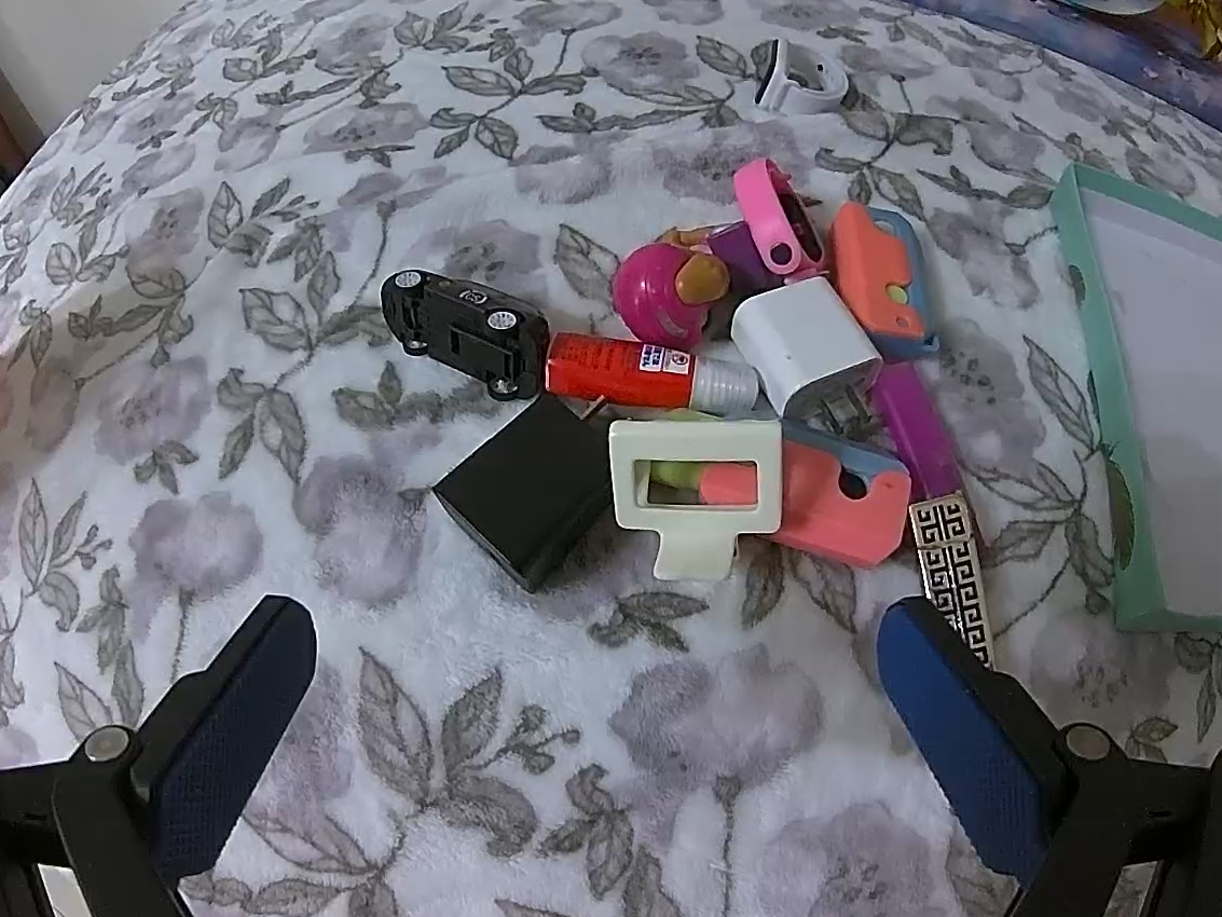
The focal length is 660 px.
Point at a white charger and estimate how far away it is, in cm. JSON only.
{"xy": [797, 334], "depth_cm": 22.6}
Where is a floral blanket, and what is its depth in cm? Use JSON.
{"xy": [617, 821], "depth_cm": 17.8}
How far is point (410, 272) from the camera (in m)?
0.243
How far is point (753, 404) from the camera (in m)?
0.233
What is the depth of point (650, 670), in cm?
20.0
